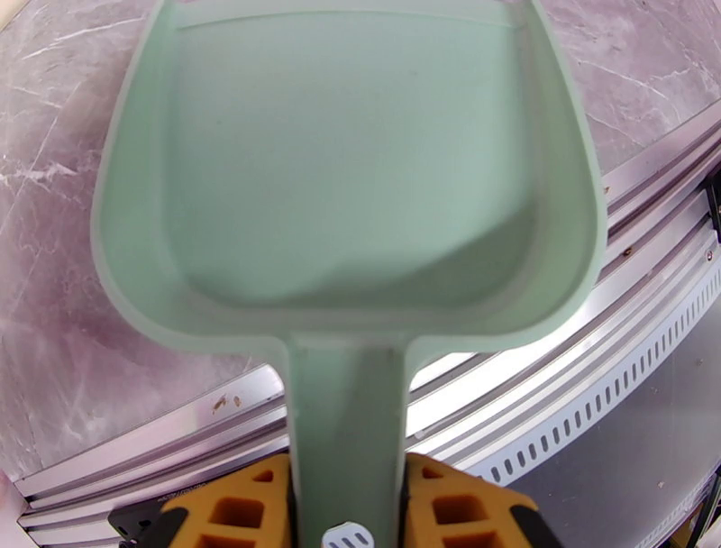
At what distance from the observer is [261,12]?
0.108 m

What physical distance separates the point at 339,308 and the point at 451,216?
4.3cm

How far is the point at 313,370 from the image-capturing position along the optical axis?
76 millimetres

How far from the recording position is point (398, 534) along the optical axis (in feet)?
0.228

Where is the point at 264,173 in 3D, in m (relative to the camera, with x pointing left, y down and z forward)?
(0.026, -0.033, 0.110)

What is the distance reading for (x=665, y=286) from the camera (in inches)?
8.85

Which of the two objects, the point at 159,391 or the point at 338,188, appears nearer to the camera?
the point at 338,188

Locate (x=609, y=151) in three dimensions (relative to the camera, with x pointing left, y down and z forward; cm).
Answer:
(-17.9, -9.0, 20.2)

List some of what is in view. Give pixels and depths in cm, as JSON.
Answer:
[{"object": "dustpan", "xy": [361, 181], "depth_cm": 11.1}]

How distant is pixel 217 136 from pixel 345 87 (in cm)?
4.4

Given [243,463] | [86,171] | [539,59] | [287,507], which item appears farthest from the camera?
[243,463]

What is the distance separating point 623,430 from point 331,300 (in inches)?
12.01

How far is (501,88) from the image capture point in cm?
11.2

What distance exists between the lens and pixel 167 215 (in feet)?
0.357

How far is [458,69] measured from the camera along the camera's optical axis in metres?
0.111

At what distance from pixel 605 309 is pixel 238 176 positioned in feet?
0.815

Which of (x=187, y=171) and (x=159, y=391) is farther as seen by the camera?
(x=159, y=391)

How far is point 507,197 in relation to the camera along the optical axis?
11.1cm
